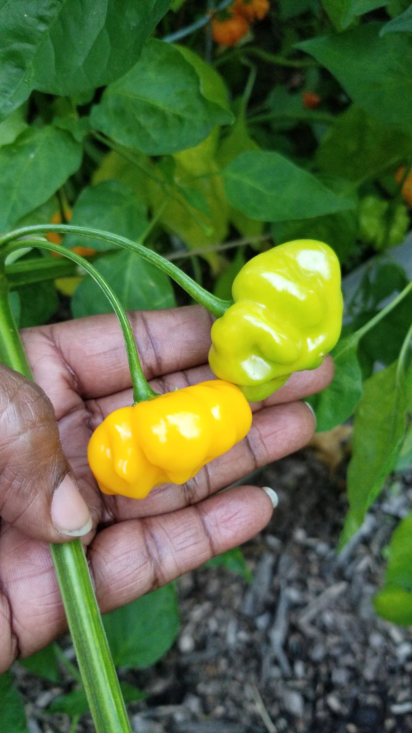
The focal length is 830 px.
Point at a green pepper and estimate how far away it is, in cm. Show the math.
Position in the image: (279, 317)
Edges: (235, 383), (326, 244)
Span in pixels = √((326 − 235)² + (383 − 244)²) = 166 px
Real span ≈ 5.0 cm
Distance = focal length × real span ÷ span in pixels = 830 × 5.0 ÷ 166 = 25.0 cm
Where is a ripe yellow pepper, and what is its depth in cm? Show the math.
Position in the image: (166, 437)
Edges: (93, 470), (245, 402)
Span in pixels = √((245 − 93)² + (470 − 402)²) = 167 px
Real span ≈ 4.9 cm
Distance = focal length × real span ÷ span in pixels = 830 × 4.9 ÷ 167 = 24.4 cm
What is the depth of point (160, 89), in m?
0.268
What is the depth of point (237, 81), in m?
0.410
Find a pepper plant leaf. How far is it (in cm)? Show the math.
Position in the image: (375, 442)
Edges: (342, 546), (396, 361)
Span in pixels = √((396 − 342)² + (546 − 361)²) = 193 px
Real span ≈ 6.6 cm
Distance = focal length × real span ÷ span in pixels = 830 × 6.6 ÷ 193 = 28.4 cm
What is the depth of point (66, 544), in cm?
24.6
